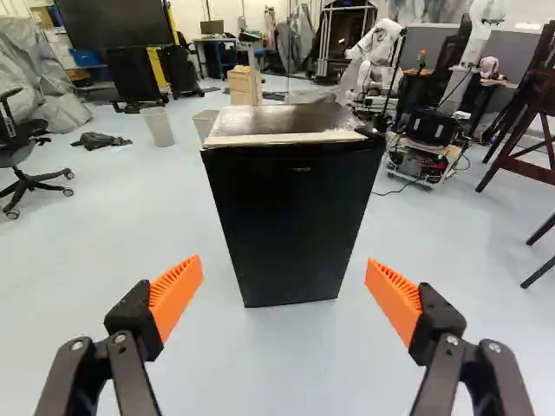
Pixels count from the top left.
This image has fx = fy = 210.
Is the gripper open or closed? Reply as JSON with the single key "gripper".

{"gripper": "open"}

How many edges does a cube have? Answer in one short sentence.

A cube has 12 edges.

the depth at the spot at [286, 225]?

Approximately 26.9 inches

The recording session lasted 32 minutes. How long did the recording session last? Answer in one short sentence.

The recording session lasted 32 minutes.

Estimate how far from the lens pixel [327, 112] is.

Approximately 28.9 inches

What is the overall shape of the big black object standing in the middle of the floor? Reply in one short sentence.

It is shaped like an upright rectangular box.

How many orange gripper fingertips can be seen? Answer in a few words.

Two orange fingertips

